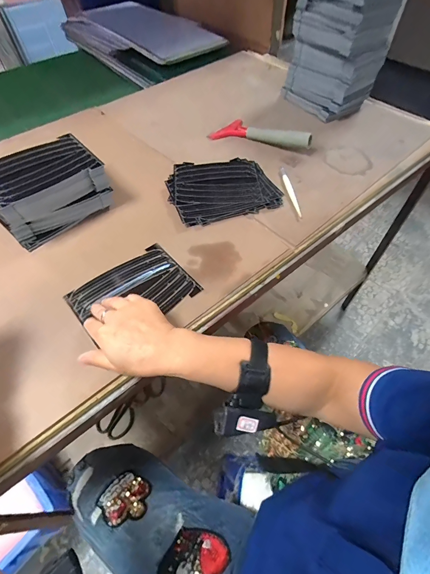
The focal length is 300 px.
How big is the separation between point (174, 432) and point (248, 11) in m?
1.317

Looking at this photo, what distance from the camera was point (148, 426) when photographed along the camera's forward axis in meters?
0.793

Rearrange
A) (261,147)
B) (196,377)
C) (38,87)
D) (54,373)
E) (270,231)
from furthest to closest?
(38,87) → (261,147) → (270,231) → (54,373) → (196,377)

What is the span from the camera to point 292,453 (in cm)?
50.3

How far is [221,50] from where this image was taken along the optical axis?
1.013m

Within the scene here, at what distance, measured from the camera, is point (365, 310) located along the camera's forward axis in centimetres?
123.6

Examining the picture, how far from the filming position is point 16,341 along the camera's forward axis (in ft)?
1.256

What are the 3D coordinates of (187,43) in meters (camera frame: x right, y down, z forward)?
(-0.094, -0.837, 1.028)

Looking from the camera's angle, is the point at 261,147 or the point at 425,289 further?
the point at 425,289

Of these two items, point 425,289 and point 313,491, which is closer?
point 313,491

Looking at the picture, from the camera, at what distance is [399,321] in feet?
3.916

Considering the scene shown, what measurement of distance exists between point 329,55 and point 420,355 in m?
1.043

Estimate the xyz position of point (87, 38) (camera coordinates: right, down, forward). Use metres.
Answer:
(-0.430, -0.838, 1.012)

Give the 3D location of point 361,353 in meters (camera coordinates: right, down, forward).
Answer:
(0.560, 0.253, 1.145)

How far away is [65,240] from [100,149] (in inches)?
10.60

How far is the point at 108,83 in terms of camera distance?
946 millimetres

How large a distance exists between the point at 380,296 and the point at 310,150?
891 mm

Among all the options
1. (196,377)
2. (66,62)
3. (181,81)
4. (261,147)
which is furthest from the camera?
(66,62)

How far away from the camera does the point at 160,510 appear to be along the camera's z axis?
471 mm

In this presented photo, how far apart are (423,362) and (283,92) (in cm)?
105.5

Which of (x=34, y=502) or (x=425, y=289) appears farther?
(x=425, y=289)

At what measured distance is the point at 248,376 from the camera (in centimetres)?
32.9

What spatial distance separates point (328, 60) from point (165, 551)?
92.2cm
